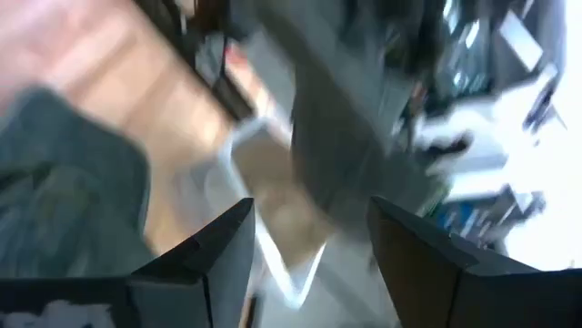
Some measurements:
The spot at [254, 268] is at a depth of 422 mm.
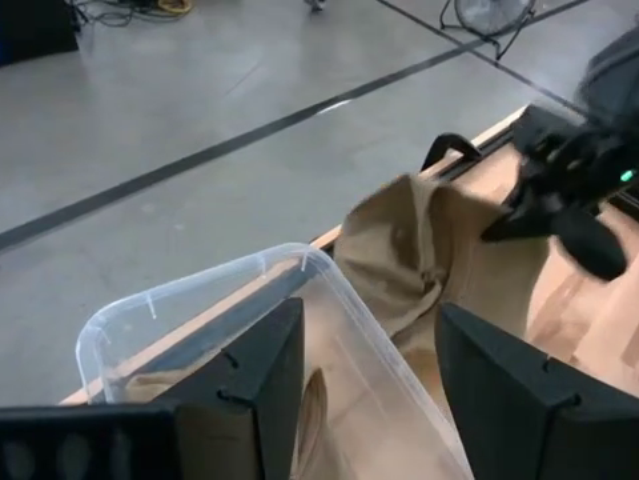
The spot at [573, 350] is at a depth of 504 mm.
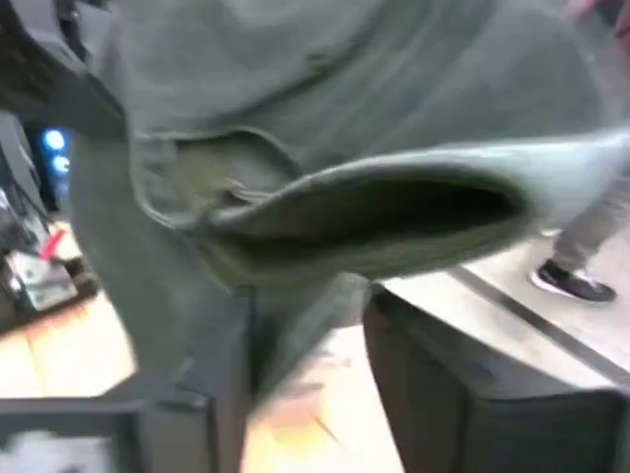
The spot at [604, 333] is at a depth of 1717 mm.
